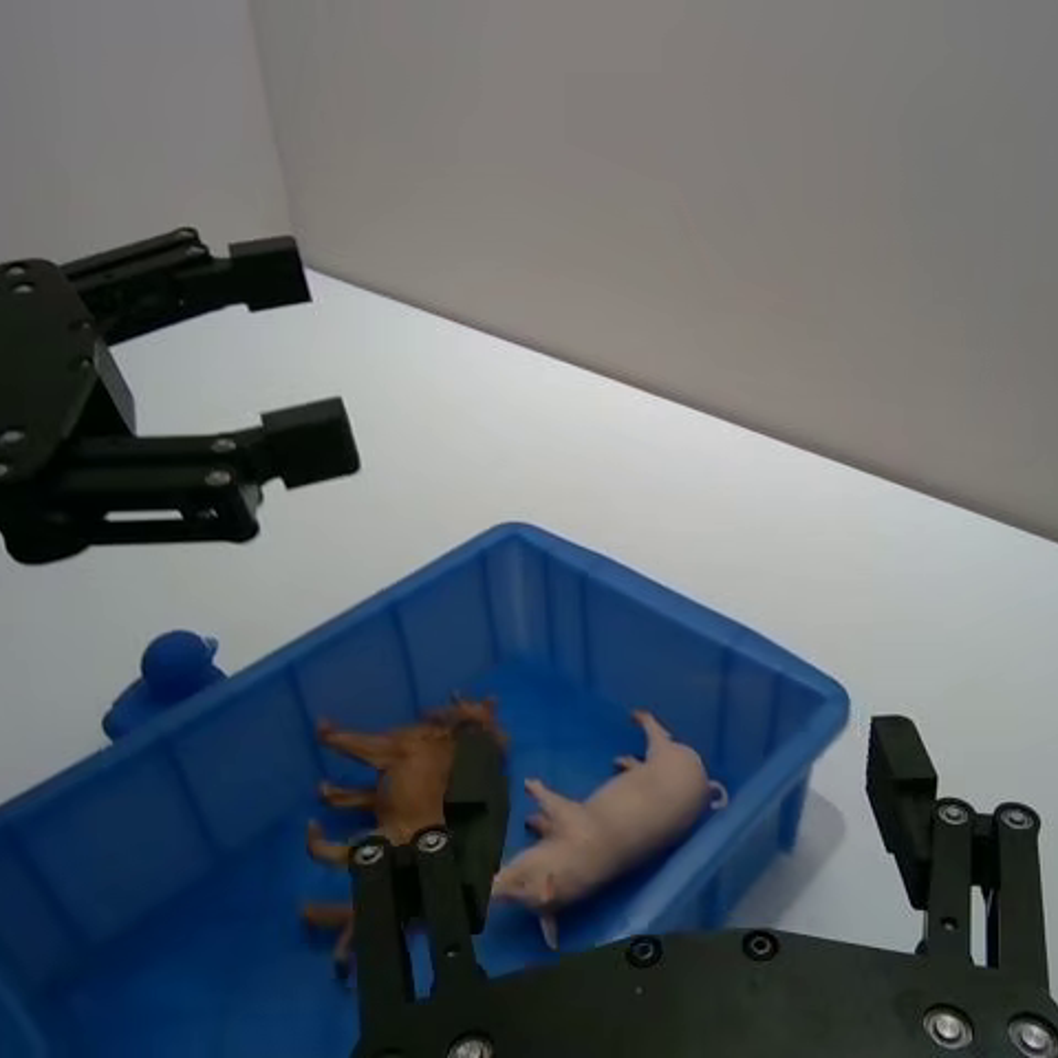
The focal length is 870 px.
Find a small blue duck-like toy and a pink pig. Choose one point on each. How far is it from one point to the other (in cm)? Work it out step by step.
Small blue duck-like toy: at (177, 660), depth: about 36.1 cm
Pink pig: at (594, 838), depth: about 30.4 cm
Offset across the image: about 18.7 cm
Depth offset = 36.1 - 30.4 = 5.7 cm
Distance = sqrt(offset across the image^2 + depth offset^2) = sqrt(18.7^2 + 5.7^2) = 19.5 cm
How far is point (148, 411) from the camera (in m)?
0.640
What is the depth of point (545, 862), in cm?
29.8
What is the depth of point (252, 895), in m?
0.313
